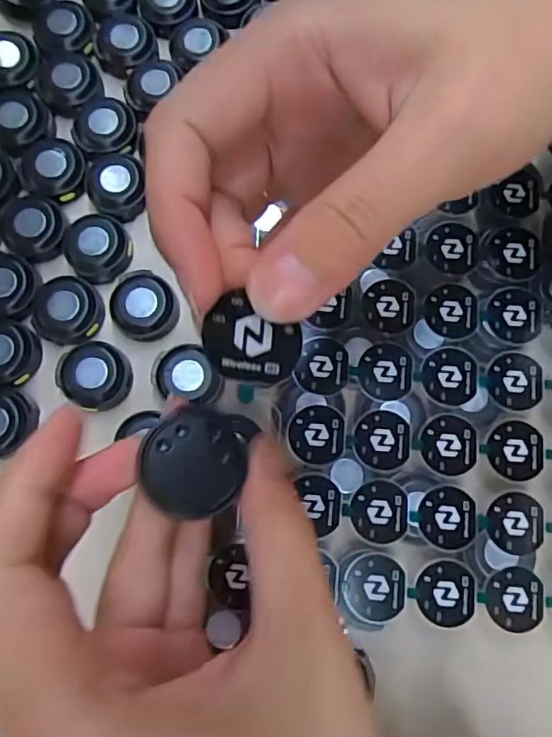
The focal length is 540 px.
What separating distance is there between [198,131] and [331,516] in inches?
6.05

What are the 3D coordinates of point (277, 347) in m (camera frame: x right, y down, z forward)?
(0.000, -0.005, 0.130)

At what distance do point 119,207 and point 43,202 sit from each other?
3.5 cm

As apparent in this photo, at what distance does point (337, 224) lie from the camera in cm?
11.9

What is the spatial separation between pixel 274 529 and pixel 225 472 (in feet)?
0.068

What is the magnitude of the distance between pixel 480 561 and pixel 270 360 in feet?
0.470

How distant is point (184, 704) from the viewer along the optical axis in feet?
0.360

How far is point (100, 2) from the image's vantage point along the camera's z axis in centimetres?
26.8

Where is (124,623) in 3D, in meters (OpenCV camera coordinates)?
(-0.039, 0.066, 0.138)

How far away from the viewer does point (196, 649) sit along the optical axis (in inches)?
5.63

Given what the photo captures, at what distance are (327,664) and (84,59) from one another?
28.0 centimetres

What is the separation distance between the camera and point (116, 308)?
23.8 centimetres

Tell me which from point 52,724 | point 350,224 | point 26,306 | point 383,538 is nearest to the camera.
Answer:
point 52,724

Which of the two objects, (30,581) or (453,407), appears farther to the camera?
(453,407)

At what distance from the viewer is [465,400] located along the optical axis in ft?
0.741

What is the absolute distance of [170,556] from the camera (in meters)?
0.152

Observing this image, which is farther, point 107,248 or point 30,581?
point 107,248

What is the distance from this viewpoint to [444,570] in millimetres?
213

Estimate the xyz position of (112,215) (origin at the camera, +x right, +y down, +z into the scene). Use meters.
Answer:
(-0.076, -0.071, 0.249)

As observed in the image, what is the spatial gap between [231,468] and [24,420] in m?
0.128

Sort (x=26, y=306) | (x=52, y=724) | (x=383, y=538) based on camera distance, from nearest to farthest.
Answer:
(x=52, y=724) < (x=383, y=538) < (x=26, y=306)

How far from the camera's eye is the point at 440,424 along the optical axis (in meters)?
0.224

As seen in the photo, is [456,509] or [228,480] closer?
[228,480]
